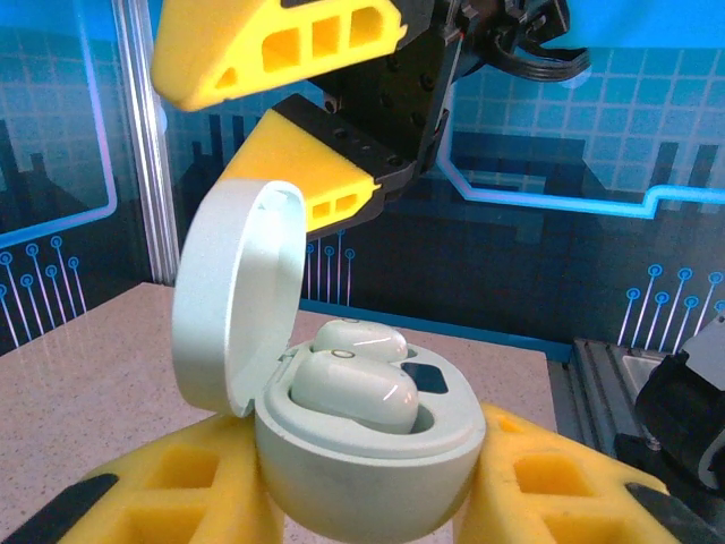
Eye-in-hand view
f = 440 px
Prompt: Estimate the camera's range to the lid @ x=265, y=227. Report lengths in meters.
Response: around 0.09 meters

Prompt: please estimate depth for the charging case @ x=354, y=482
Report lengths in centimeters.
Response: around 6 centimeters

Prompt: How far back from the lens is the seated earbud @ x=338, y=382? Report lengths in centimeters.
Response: around 7 centimeters

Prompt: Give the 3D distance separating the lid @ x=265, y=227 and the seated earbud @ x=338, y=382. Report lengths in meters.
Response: around 0.04 meters

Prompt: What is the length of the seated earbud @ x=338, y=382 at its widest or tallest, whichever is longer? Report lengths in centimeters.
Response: around 2 centimeters

